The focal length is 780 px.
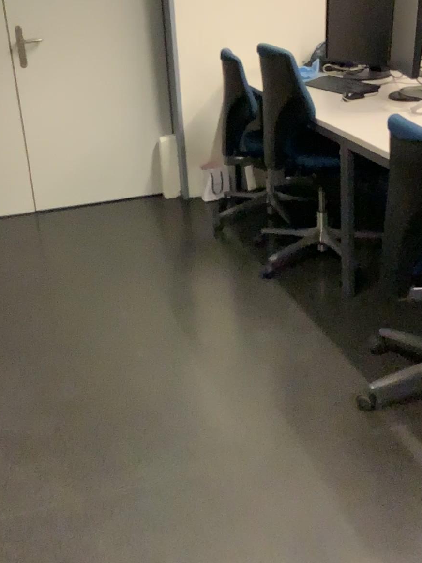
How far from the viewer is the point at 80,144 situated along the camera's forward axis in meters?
4.63

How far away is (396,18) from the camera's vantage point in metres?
3.76

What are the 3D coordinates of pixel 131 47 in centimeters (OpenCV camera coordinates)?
(-47, -138, 449)

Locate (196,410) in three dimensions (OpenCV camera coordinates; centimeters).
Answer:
(-5, 43, 267)

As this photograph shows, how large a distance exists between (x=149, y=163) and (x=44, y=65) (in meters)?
0.87

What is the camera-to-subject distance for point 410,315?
3.14 m

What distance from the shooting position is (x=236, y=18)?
438 centimetres

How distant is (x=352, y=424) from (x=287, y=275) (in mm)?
1175

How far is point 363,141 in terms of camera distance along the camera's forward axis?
303 cm

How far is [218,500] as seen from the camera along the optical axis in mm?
2241

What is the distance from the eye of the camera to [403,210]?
2315 millimetres

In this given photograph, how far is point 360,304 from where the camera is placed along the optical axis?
3284mm

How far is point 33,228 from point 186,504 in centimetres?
255

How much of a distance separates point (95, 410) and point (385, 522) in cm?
105

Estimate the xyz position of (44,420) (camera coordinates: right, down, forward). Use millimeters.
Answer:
(-562, 468, 2652)

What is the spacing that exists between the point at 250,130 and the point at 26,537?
8.59ft

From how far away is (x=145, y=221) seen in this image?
4.41 m
